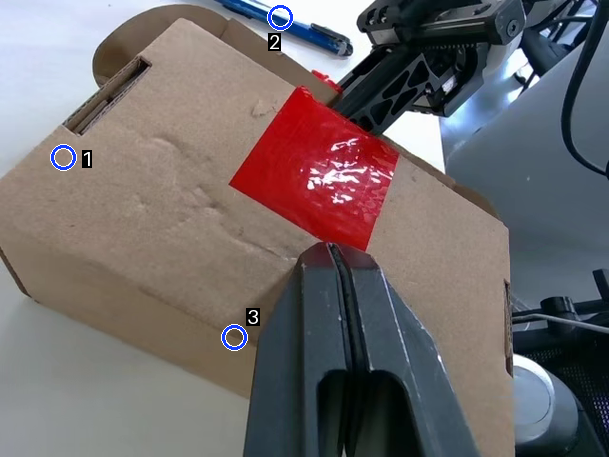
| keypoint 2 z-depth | 30.3 centimetres. |
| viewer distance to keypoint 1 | 9.2 centimetres. |
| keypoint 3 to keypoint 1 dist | 6.1 centimetres. |
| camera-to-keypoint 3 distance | 9.0 centimetres. |
